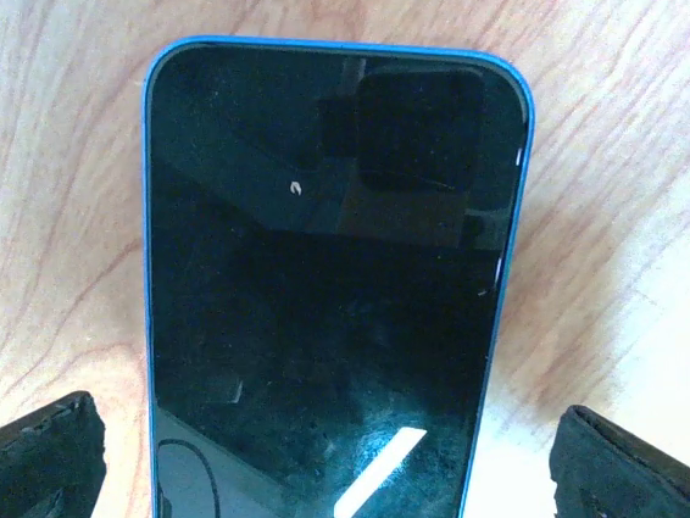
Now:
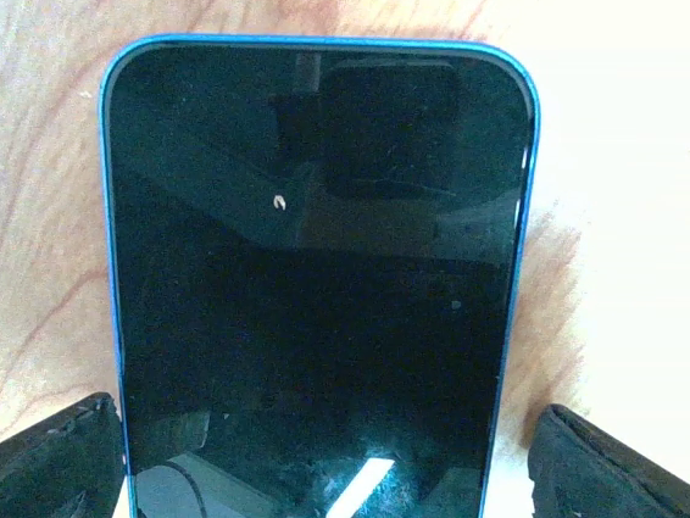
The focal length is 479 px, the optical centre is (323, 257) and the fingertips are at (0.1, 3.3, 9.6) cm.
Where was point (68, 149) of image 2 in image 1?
[123, 132]
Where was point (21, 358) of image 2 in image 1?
[71, 317]
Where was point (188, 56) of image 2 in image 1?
[223, 56]
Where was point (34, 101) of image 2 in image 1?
[96, 89]
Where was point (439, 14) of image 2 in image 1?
[456, 22]
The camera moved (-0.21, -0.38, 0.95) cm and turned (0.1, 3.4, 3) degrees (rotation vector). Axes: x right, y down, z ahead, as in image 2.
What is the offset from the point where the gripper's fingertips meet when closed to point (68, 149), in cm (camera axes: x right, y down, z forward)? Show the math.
Same point in image 1: (123, 132)
Lens distortion: small
Corrected for the turn = (123, 132) rotated by (-0.1, -3.4, -3) degrees = (82, 141)
Parallax in x = 82 - 68 = 14 px
Pixels from centre = 82 - 323 = -241 px
Depth = (focal length × move right - pixels from centre × move ahead) / parallax = (479 × (-0.21) - (-241) × 0.95) / 14 = (-100.59 - (-228.95)) / 14 = 128.36 / 14 = 9.2 cm
Right of the camera = (x - centre x) × depth / focal length = (68 - 323) × 9.2 / 479 = -4.9 cm
Down from the camera = (y - centre y) × depth / focal length = (149 - 257) × 9.2 / 479 = -2.1 cm
Offset = (right, down, depth) - fingertips = (-4.9, -2.1, 9.2) - (0.1, 3.3, 9.6) = (-5.0, -5.4, -0.4) cm
Would closing now pinch that exact spot? no
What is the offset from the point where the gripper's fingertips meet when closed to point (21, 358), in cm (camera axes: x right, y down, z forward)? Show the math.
Same point in image 1: (71, 317)
Lens distortion: small
Corrected for the turn = (71, 317) rotated by (-0.1, -3.4, -3) degrees = (37, 334)
Parallax in y = 334 - 358 = -24 px
Pixels from centre = 334 - 257 = 77 px
Depth = (focal length × move down - pixels from centre × move ahead) / parallax = (479 × (-0.38) - 77 × 0.95) / (-24) = (-182.02 - 73.15) / (-24) = -255.17 / (-24) = 10.6 cm
Right of the camera = (x - centre x) × depth / focal length = (21 - 323) × 10.6 / 479 = -6.7 cm
Down from the camera = (y - centre y) × depth / focal length = (358 - 257) × 10.6 / 479 = 2.2 cm
Offset = (right, down, depth) - fingertips = (-6.7, 2.2, 10.6) - (0.1, 3.3, 9.6) = (-6.8, -1.1, 1.0) cm
Would closing now pinch that exact spot? no
